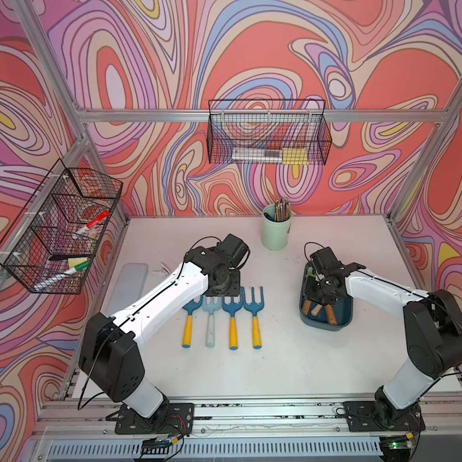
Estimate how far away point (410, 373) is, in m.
0.56
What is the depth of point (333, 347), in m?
0.88
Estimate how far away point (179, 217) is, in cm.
125.9
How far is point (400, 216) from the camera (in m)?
1.23
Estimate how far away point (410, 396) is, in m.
0.59
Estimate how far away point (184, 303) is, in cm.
52.9
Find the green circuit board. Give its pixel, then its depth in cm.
(156, 445), 71.5 cm
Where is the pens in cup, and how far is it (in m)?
(282, 206), 1.011 m
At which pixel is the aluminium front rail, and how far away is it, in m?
(301, 429), 0.743 m
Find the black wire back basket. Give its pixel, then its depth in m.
(263, 132), 0.983 m
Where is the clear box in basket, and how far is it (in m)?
(250, 154), 0.835 m
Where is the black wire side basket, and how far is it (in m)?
(49, 248), 0.752 m
